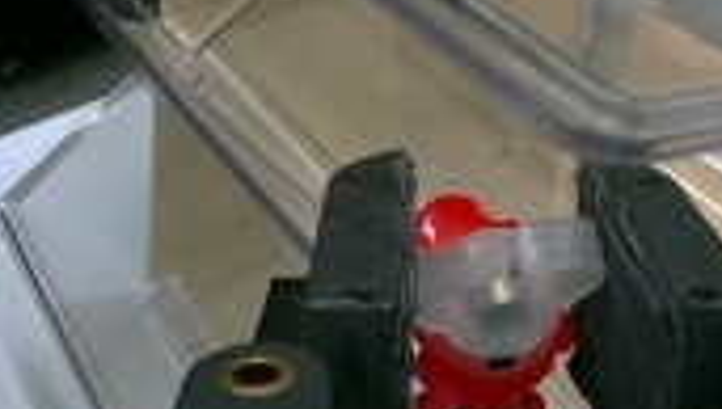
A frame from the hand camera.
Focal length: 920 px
| closest between the spot at 73,250 and the spot at 491,263 | the spot at 491,263 |
| the spot at 491,263 → the spot at 124,368 length | 337 mm |
| the spot at 487,267 range from camera | 79 mm |
| the spot at 124,368 camera depth | 391 mm |
| the spot at 27,107 camera range | 1439 mm |
| the spot at 35,242–the spot at 27,107 distance | 1183 mm |
| camera-to-spot at 247,330 distance | 398 mm |
| range to the spot at 35,242 | 336 mm |
